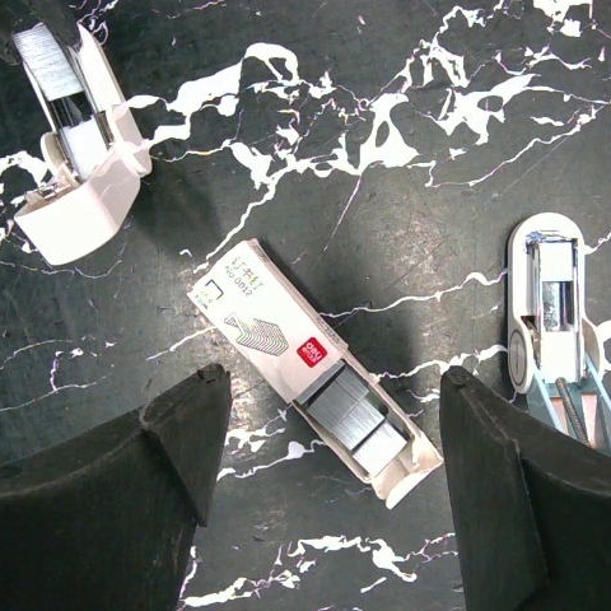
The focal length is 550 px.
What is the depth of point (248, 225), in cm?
21.2
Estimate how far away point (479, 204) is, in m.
0.21
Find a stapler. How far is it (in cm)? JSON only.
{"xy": [71, 215], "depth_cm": 14.4}
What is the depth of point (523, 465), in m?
0.08
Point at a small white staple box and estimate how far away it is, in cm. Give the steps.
Location: (245, 295)
Opposite edges: (218, 264), (413, 487)
Span in the image = sqrt((413 - 218)^2 + (487 - 264)^2) = 296 px
Real span ≈ 11.0 cm
Depth = focal length * real span / span in the image = 550 * 11.0 / 296 = 20.4 cm
